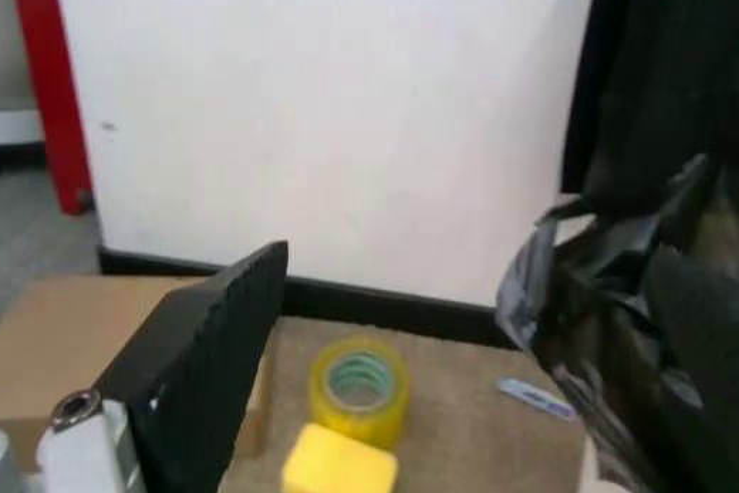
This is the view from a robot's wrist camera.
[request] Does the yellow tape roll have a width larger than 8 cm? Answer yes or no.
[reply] yes
